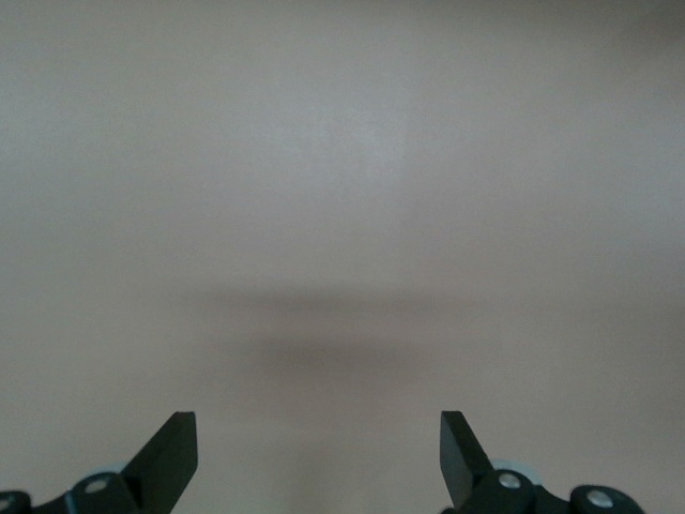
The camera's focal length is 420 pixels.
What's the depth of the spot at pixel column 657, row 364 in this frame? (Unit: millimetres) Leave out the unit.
596
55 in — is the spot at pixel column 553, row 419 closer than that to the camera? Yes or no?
yes
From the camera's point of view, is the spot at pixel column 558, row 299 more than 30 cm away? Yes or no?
yes
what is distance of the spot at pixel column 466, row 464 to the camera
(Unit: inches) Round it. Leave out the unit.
5
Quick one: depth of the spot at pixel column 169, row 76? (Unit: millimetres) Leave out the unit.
538
